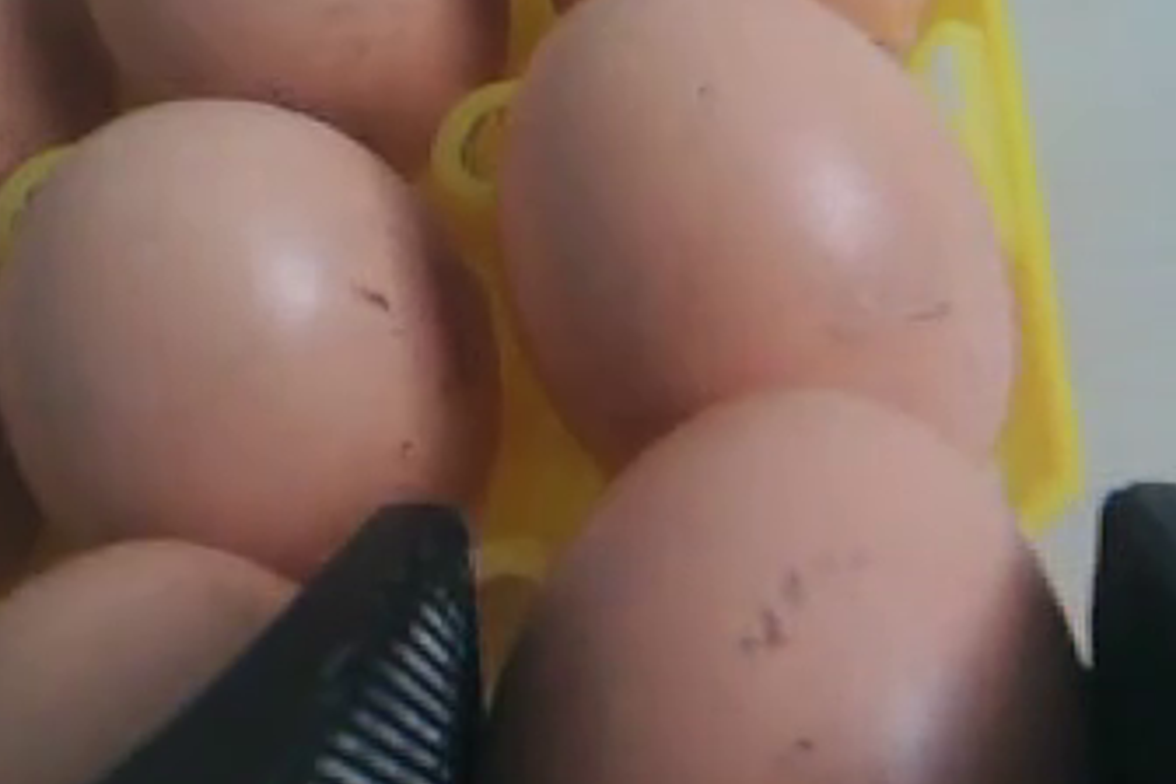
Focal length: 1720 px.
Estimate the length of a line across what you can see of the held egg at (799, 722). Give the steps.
True size ≈ 3.6 cm
Opposite edges: (491, 722), (1086, 722)
Size in the image = 1086 - 491 = 595 px
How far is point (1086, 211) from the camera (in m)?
0.206
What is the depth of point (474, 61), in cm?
17.8
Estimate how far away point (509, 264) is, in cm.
14.9
